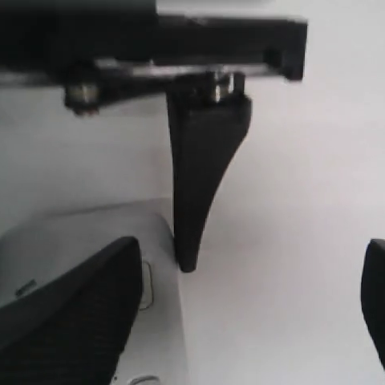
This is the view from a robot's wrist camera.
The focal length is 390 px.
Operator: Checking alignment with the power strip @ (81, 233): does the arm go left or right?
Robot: left
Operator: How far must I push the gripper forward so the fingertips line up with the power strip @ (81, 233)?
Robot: 4.7 centimetres
